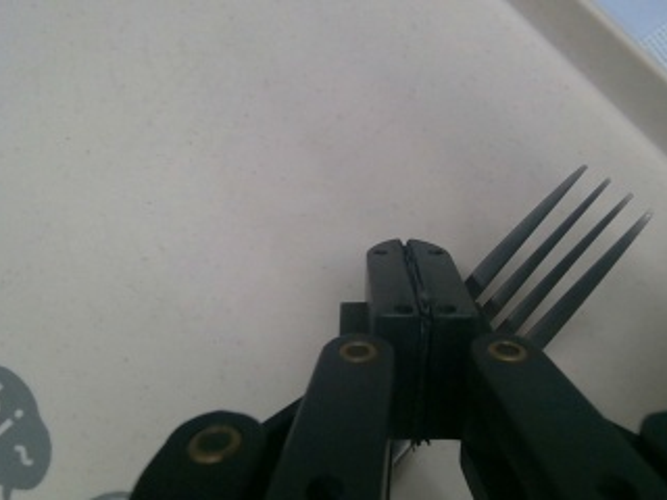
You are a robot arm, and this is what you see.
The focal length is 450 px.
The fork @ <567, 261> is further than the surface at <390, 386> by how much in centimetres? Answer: 4.9
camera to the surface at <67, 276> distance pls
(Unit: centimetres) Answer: 12.4
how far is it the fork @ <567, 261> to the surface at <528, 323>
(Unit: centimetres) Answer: 3.1
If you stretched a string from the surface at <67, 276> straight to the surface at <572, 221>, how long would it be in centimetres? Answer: 13.4
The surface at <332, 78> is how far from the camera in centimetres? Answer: 13.3
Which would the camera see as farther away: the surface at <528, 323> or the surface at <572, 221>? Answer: surface at <572, 221>
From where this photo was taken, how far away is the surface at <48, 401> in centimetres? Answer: 11.5
